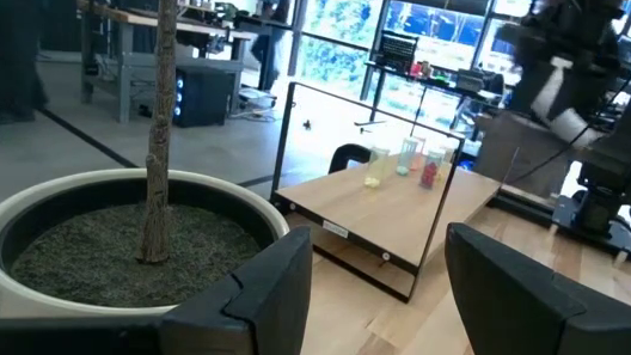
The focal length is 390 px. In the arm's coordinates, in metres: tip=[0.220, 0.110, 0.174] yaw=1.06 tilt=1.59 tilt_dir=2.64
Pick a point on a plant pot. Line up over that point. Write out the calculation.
Plant pot: at (80, 194)
Going straight down, the gripper lands: below the image
Gap right in the image ≈ -0.137 m
Gap up in the image ≈ 0.085 m
Image right, in the arm's axes = (cos(yaw), sin(yaw)) = (cos(1.06), sin(1.06)) = (0.489, 0.872)
Image up, in the arm's axes = (-sin(yaw), cos(yaw)) = (-0.872, 0.489)
Move = gap right × image right + gap up × image up = -0.137 × (0.489, 0.872) + 0.085 × (-0.872, 0.489) = (-0.141, -0.078) m
Target = tip + move = (0.220, 0.110) + (-0.141, -0.078) = (0.079, 0.032) m
Length of the move = √((-0.141)² + (-0.078)²) = 0.161 m
Lined up to begin with (within 0.02 m)? 0.161 ≥ 0.02, so no
